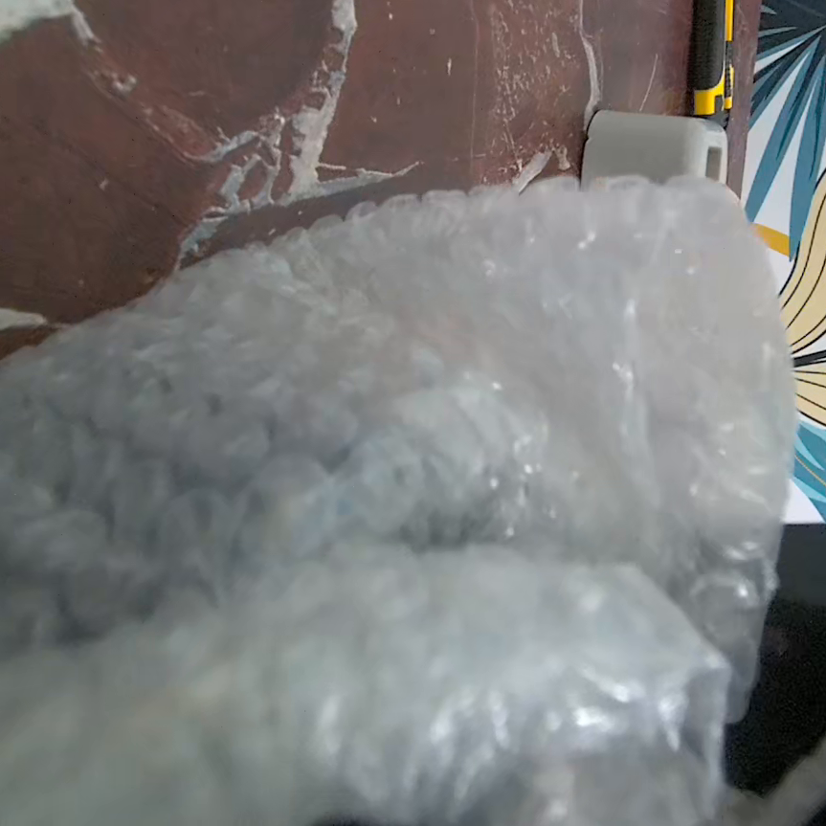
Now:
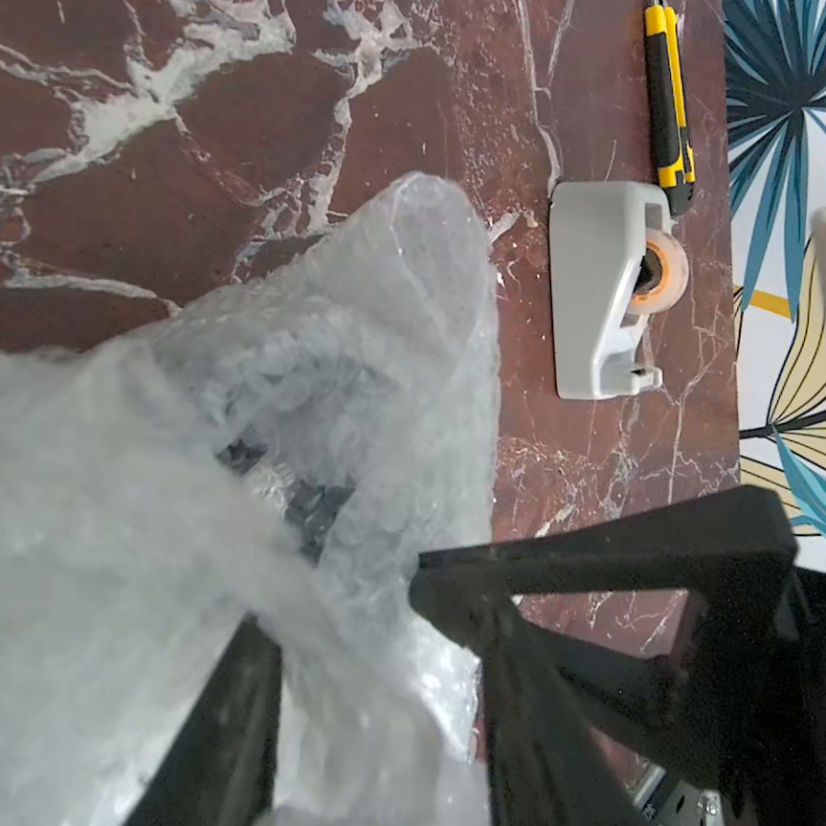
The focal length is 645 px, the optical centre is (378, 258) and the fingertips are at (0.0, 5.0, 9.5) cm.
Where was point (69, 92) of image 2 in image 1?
out of view
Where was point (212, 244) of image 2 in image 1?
[140, 228]
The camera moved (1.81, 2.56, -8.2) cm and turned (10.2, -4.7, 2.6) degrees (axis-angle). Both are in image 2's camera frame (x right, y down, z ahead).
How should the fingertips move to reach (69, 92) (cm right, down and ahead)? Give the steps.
Same point in image 1: out of view, so can't triangulate
Depth by eye ≈ 19.3 cm
Right of the camera ≈ -9.3 cm
Down from the camera ≈ -4.7 cm
Offset = (right, down, depth) - fingertips = (-9.3, -4.7, 19.3) - (0.0, 5.0, 9.5) = (-9.3, -9.7, 9.8) cm
If I closed now, would that point be between the fingertips? no
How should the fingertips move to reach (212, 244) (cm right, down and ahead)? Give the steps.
Same point in image 1: (140, 228)
Lens distortion: small
With the camera's turn undone = (140, 228) rotated by (-10.2, 4.7, -2.6) degrees = (198, 352)
Parallax in y = 352 - 244 = 108 px
Pixels from centre = 352 - 258 = 94 px
Depth = (focal length · move down - pixels from centre · move ahead) / parallax = (645 · 2.56 - 94 · (-8.2)) / 108 = (1651.2 - (-770.8)) / 108 = 2422 / 108 = 22.4 cm
Right of the camera = (x - centre x) · depth / focal length = (212 - 378) · 22.4 / 645 = -5.8 cm
Down from the camera = (y - centre y) · depth / focal length = (244 - 258) · 22.4 / 645 = -0.5 cm
Offset = (right, down, depth) - fingertips = (-5.8, -0.5, 22.4) - (0.0, 5.0, 9.5) = (-5.8, -5.5, 12.9) cm
If I closed now, would that point be between the fingertips? no
